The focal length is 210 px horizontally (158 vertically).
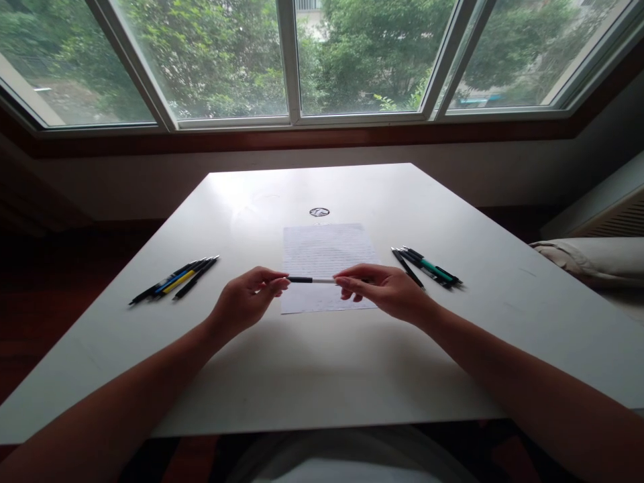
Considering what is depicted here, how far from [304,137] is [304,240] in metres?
1.16

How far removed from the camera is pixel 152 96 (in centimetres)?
95.1

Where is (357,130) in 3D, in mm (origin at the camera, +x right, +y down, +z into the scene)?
(214, -894, 1288)

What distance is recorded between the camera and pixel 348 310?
1.215 feet

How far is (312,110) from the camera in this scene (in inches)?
252.25

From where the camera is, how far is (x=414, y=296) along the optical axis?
0.26m

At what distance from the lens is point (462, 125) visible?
1.27 m

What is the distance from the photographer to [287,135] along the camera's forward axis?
1.28m

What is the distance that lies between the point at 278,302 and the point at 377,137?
59.39 inches

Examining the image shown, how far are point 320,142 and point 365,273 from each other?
4.633ft

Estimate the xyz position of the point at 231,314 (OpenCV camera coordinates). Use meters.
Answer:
(-0.120, 0.127, 0.268)

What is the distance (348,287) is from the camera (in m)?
0.29

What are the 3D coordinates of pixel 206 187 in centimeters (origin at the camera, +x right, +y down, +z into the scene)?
(-45.6, -27.9, 78.7)

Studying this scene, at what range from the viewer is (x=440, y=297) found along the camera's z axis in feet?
1.28

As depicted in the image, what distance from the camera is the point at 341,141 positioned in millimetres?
1387

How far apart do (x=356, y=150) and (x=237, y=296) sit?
1.60 meters

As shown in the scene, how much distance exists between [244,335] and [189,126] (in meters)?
1.48
